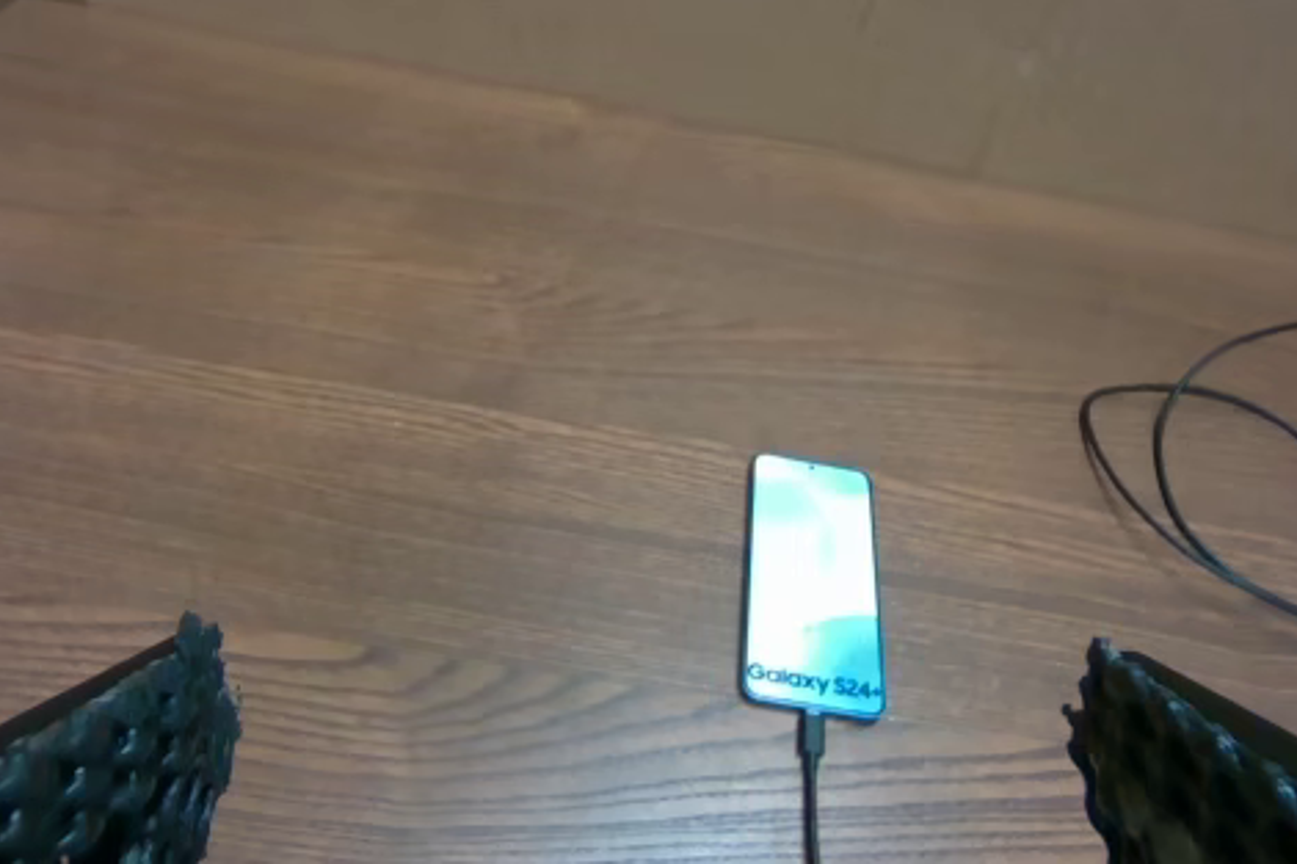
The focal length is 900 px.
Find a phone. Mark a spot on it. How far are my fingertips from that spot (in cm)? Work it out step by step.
Where the fingertips would meet: at (653, 686), depth ≈ 9.5 cm
Phone: at (815, 655), depth ≈ 46.8 cm
Ahead = object depth − fingertip depth = 46.8 − 9.5 = 37.3 cm
Right of the fingertips ≈ 8.1 cm
Down from the fingertips ≈ 11.6 cm
Total distance = √(ahead² + right² + down²) = √(37.3² + 8.1² + 11.6²) = 39.9 cm
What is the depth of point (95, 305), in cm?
55.0
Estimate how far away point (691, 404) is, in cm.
58.3
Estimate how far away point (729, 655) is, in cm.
46.8
